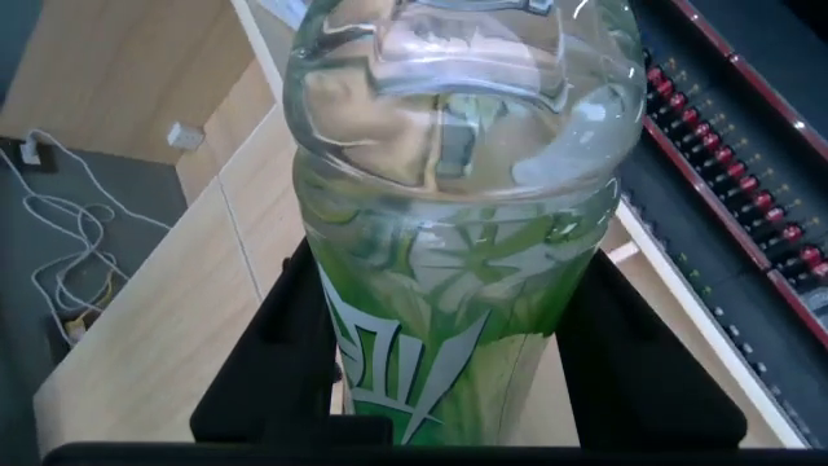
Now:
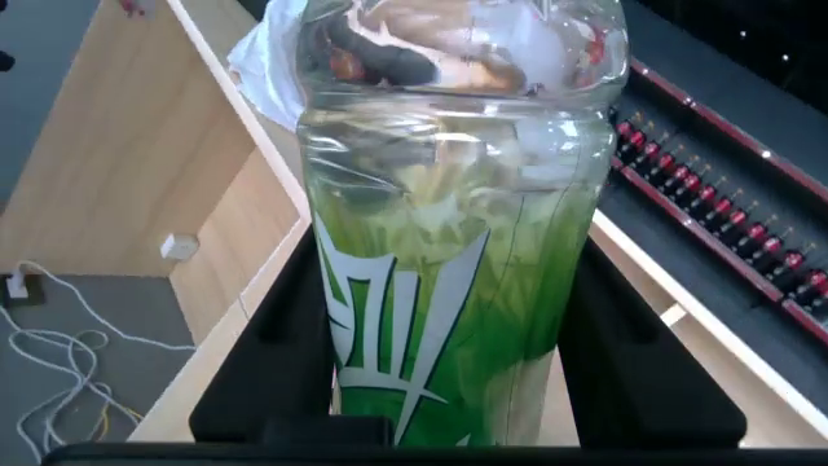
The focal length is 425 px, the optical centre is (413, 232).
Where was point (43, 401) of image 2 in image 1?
[54, 259]
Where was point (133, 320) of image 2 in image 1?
[139, 201]
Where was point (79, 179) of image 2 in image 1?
[87, 52]
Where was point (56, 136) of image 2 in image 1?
[62, 2]
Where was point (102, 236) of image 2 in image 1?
[111, 115]
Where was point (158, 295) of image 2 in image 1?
[163, 181]
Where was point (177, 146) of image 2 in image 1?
[186, 31]
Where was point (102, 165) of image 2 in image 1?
[110, 40]
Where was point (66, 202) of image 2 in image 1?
[75, 75]
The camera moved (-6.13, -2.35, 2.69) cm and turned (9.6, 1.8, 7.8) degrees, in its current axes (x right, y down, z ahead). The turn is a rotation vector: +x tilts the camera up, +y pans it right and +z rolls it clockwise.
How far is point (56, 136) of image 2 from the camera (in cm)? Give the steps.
In image 1: (62, 2)
Lens distortion: small
Without the rotation = (62, 2) rotated by (-9.6, -1.8, -7.8) degrees = (40, 129)
Parallax in x = 40 − 56 = -16 px
Pixels from centre = 40 − 413 = -373 px
Depth = (focal length × move right − pixels from centre × move ahead) / parallax = (425 × (-6.13) − (-373) × 2.69) / (-16) = (-2605.25 − (-1003.37)) / (-16) = -1601.88 / (-16) = 100.1 cm
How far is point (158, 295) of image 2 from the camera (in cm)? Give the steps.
In image 1: (163, 181)
Lens distortion: small
Without the rotation = (163, 181) rotated by (-9.6, -1.8, -7.8) degrees = (145, 288)
Parallax in x = 145 − 158 = -13 px
Pixels from centre = 145 − 413 = -268 px
Depth = (focal length × move right − pixels from centre × move ahead) / parallax = (425 × (-6.13) − (-268) × 2.69) / (-13) = (-2605.25 − (-720.92)) / (-13) = -1884.33 / (-13) = 144.9 cm
